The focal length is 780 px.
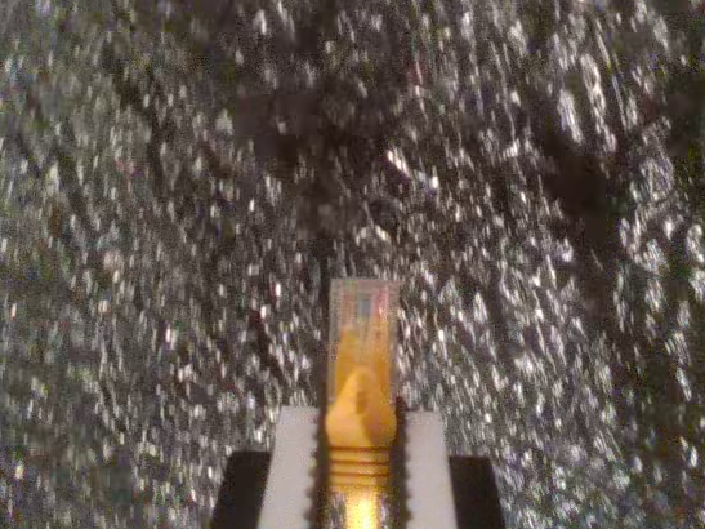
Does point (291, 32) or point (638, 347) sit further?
point (638, 347)

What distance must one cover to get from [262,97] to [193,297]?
53 mm

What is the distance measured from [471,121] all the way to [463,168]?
1.1 centimetres

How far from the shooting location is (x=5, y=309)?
0.631 feet

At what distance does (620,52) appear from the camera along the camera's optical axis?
7.07 inches

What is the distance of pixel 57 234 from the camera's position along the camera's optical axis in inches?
7.29

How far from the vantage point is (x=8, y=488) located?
21.6cm

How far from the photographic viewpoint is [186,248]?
0.623ft

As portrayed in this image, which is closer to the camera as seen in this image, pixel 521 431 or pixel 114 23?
pixel 114 23

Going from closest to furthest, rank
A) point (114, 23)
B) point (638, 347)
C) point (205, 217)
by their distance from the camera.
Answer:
point (114, 23) < point (205, 217) < point (638, 347)

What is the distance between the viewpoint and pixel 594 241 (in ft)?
0.658

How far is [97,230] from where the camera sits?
0.609 ft

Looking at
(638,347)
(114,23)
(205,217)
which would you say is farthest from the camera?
(638,347)

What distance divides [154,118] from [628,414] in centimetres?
15.4

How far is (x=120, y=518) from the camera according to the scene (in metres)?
0.225

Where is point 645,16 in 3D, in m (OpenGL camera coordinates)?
(0.066, 0.056, -0.177)

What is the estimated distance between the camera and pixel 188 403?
0.691ft

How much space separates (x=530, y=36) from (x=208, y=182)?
0.080 meters

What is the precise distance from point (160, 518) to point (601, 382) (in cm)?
12.3

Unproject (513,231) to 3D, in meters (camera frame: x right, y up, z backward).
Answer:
(0.041, 0.008, -0.197)

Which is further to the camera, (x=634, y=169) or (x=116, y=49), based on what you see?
(x=634, y=169)

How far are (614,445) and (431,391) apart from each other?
5.9 cm

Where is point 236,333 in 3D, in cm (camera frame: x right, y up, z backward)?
(-3.0, -1.8, -20.2)
